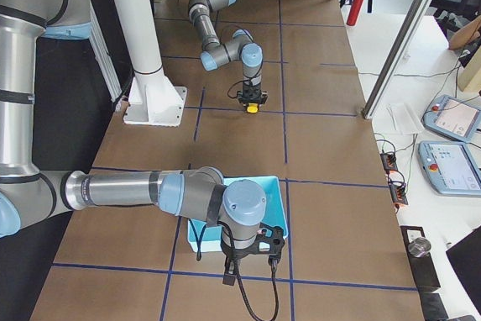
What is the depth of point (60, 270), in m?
1.028
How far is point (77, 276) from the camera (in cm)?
101.5
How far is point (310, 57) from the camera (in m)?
1.728
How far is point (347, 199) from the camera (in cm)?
118.8
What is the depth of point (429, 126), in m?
1.532
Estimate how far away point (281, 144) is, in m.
1.353
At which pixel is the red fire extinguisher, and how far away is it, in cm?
(356, 4), 201.4 cm
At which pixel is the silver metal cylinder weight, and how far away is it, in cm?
(420, 246), 109.1 cm
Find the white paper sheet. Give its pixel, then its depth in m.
(405, 122), 1.564 m
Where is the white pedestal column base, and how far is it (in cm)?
(153, 98), 137.3 cm
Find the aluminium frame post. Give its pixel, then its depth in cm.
(421, 2), 101.6 cm
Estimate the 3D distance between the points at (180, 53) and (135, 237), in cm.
112.5
